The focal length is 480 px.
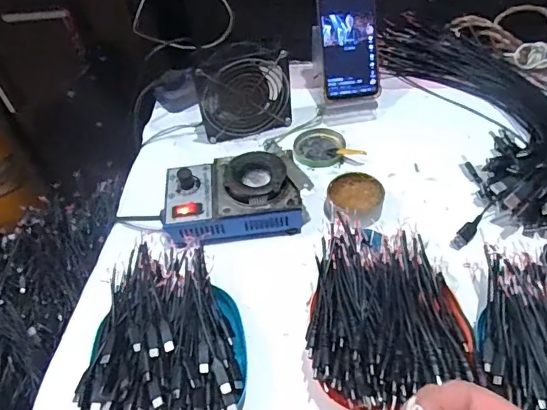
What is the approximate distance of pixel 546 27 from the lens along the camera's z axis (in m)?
0.688

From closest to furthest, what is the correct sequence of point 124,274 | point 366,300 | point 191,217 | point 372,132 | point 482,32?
point 366,300, point 124,274, point 191,217, point 372,132, point 482,32

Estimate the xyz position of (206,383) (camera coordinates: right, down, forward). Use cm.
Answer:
(-5.5, 14.8, 40.2)

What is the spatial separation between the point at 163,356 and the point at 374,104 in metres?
0.442

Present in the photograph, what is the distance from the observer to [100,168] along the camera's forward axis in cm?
86.4

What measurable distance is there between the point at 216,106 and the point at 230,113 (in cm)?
2.1

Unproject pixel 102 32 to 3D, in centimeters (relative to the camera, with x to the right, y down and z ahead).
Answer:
(-24.7, -24.9, 70.0)

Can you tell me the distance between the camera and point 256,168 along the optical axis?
0.540 meters

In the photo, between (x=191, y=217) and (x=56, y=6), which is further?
(x=56, y=6)

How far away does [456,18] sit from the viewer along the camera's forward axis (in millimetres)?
712

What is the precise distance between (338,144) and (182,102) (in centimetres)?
24.3

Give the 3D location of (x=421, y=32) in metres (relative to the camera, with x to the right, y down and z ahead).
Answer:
(0.222, -0.258, 0.728)

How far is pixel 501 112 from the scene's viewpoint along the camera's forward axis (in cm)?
64.5

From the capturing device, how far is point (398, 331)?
1.324 ft

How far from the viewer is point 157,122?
71.0 cm

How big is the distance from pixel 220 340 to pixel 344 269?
129mm

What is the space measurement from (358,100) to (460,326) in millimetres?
354

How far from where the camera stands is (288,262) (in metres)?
0.526

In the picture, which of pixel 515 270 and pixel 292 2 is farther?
pixel 292 2

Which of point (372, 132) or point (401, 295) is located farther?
point (372, 132)

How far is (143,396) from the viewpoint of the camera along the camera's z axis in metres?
0.373

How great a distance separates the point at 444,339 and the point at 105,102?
0.615m

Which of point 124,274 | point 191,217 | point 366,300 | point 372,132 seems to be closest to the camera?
point 366,300
